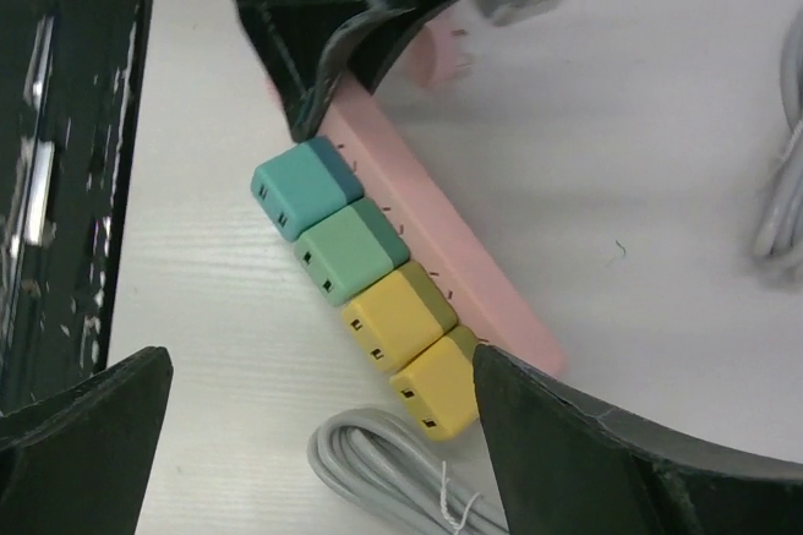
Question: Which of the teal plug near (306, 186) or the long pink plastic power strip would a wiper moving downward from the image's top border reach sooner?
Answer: The teal plug

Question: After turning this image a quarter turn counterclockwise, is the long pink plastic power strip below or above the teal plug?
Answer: Above

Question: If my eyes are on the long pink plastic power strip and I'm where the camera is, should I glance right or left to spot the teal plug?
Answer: Left

